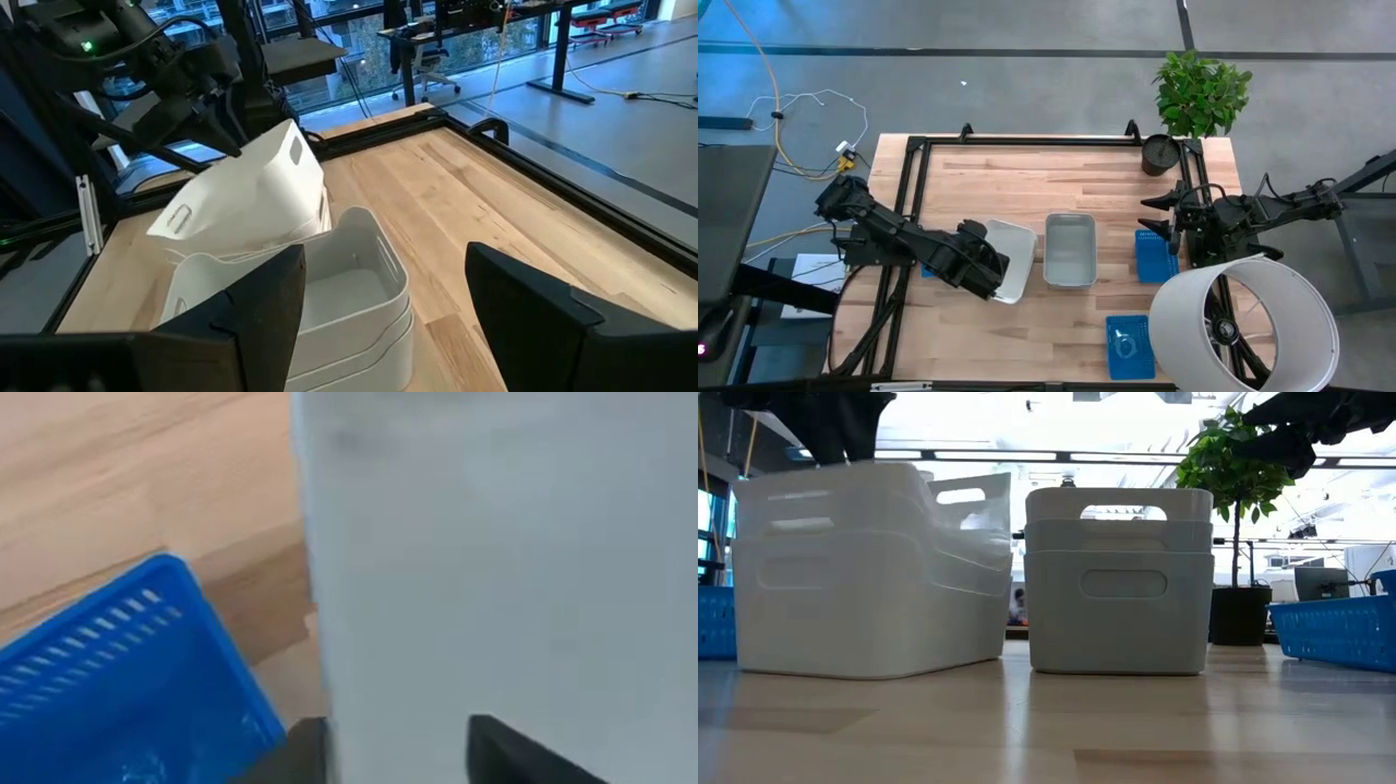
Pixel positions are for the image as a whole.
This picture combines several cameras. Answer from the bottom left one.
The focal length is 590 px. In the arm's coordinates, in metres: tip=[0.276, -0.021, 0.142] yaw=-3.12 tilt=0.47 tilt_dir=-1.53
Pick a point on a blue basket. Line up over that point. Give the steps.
Blue basket: at (55, 748)
Spot straight below the gripper: (381, 728)
Error right in the picture ≈ -0.151 m
Error up in the picture ≈ -0.010 m
Picture right, in the arm's axes = (cos(yaw), sin(yaw)) = (cos(-3.12), sin(-3.12)) = (-1.000, -0.022)
Picture up, in the arm's axes = (-sin(yaw), cos(yaw)) = (0.022, -1.000)
Move = error right × picture right + error up × picture up = -0.151 × (-1.000, -0.022) + (-0.010) × (0.022, -1.000) = (0.151, 0.013) m
Target = tip + move = (0.276, -0.021) + (0.151, 0.013) = (0.427, -0.008) m
Length of the move = √(0.151² + 0.013²) = 0.152 m
Lined up already (within 0.02 m)? 0.152 ≥ 0.02, so no
